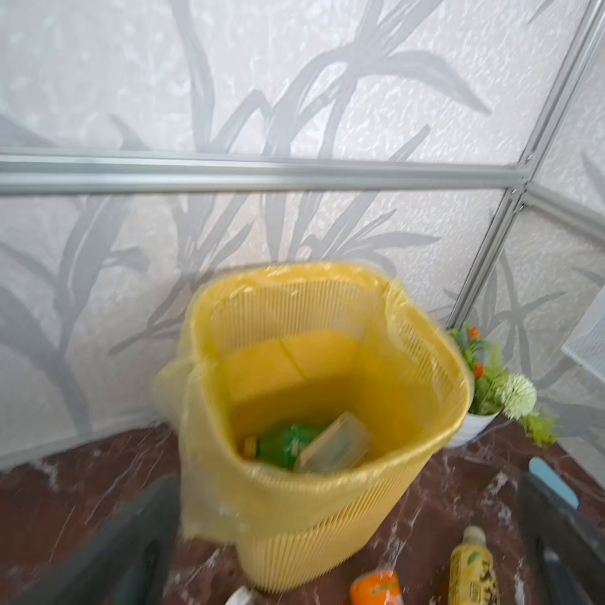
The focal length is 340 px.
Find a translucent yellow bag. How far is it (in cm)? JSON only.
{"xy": [310, 341], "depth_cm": 49.0}
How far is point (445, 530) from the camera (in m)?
0.51
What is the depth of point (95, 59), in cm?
31.3
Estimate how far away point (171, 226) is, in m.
0.43
